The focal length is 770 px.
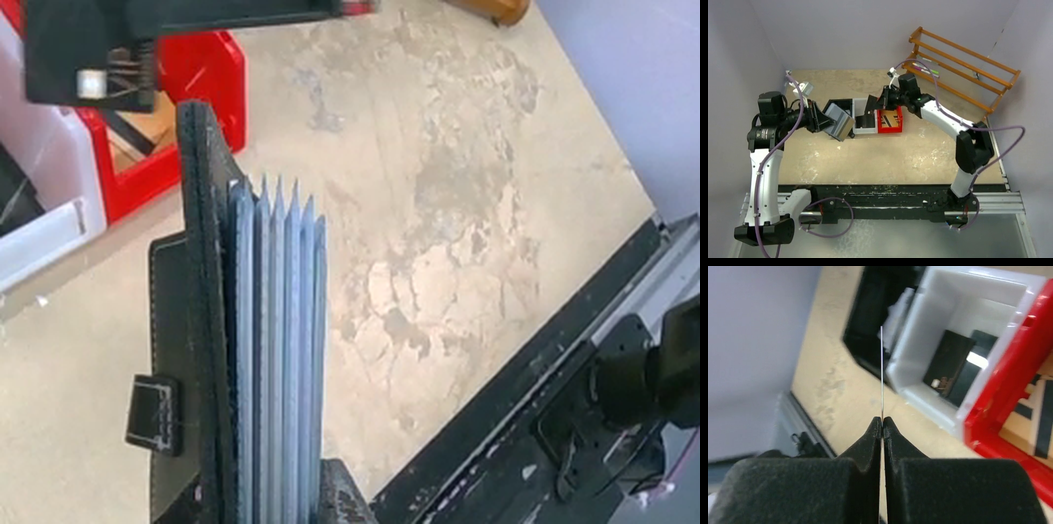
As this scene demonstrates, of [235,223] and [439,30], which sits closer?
[235,223]

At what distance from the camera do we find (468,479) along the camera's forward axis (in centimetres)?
58.0

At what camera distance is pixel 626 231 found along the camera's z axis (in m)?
0.81

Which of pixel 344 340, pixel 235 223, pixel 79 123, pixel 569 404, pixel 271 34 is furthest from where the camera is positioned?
pixel 569 404

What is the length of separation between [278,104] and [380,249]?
0.439 feet

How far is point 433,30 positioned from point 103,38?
1.538 feet

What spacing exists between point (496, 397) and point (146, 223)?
0.31 metres

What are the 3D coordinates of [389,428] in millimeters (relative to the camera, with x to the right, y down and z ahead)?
(29, 122, 554)

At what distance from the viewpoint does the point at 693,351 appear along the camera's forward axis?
58.3 cm

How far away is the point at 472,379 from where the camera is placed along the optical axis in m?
0.62

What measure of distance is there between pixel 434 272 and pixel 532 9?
0.36 metres

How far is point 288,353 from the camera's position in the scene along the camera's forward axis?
4.11 inches

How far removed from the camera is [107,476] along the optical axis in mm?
428

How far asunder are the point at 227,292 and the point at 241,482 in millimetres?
25

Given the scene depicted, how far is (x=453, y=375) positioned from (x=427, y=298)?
0.07 meters

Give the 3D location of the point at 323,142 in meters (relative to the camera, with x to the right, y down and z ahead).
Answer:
(-0.020, -0.091, 0.609)

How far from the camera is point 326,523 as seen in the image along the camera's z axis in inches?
4.12

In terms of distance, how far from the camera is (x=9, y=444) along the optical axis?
40.3 cm

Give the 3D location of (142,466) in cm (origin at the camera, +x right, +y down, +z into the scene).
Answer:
(-12.3, 12.1, 44.1)

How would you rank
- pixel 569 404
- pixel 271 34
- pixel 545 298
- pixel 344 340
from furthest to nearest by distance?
1. pixel 545 298
2. pixel 569 404
3. pixel 271 34
4. pixel 344 340

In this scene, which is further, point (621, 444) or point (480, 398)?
point (621, 444)

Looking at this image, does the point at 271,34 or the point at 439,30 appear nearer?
the point at 271,34

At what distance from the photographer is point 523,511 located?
593 millimetres
